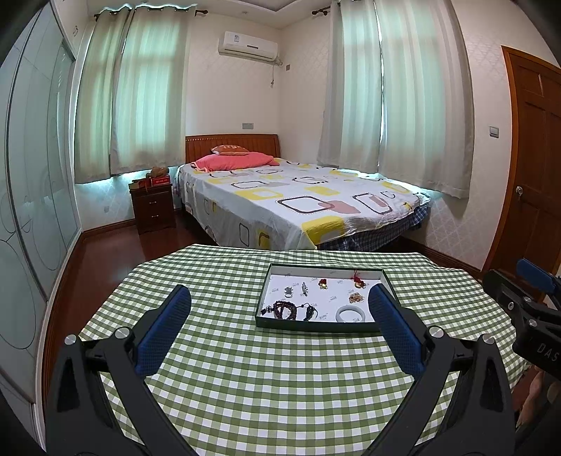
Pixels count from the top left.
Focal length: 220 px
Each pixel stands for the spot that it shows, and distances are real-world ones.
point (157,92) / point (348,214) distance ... 238.8 cm
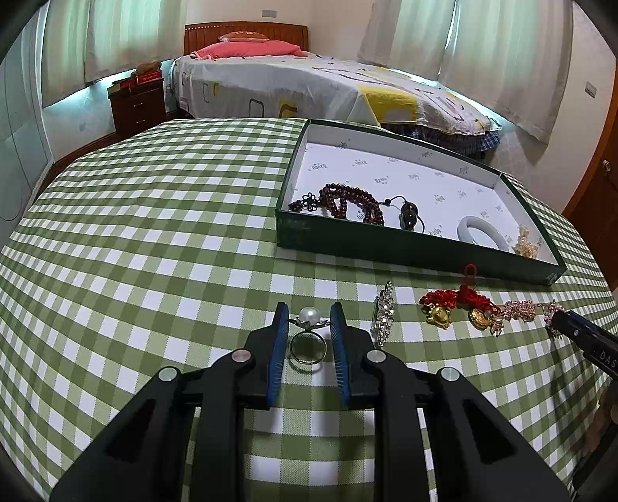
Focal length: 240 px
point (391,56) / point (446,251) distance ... 204.1 cm
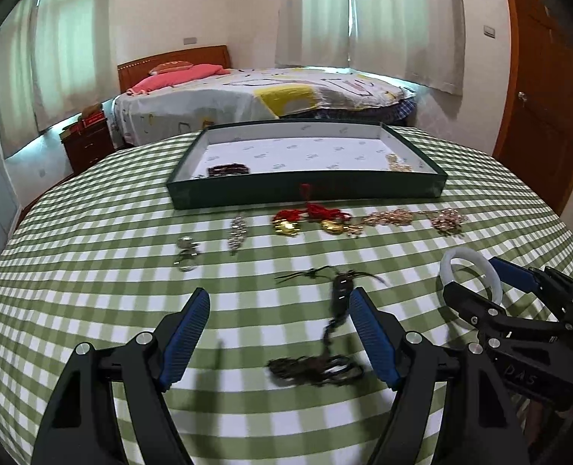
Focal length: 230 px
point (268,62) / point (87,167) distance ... 205.8 cm
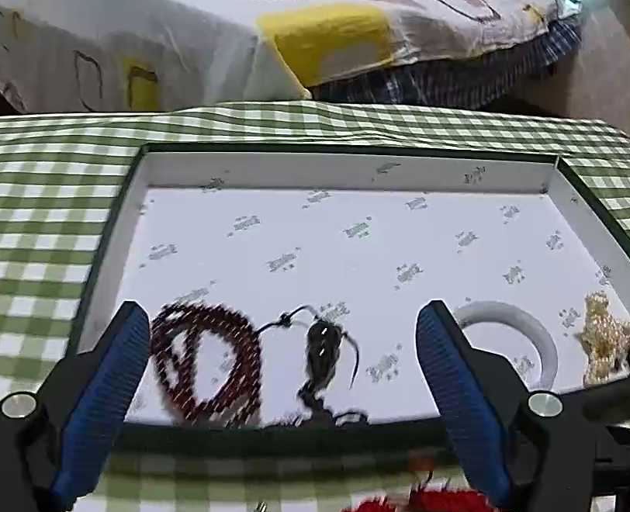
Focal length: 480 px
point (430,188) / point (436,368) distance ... 27.2 cm
